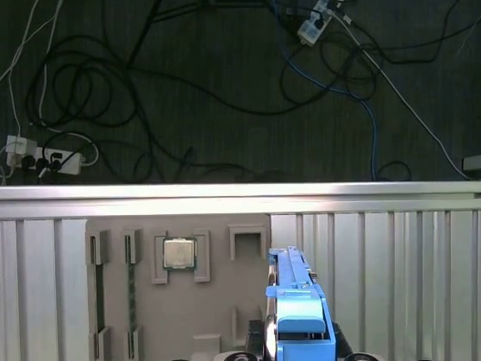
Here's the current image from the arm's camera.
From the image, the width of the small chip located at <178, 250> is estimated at 3.4 centimetres.
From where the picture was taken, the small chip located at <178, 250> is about 38.2 centimetres away.
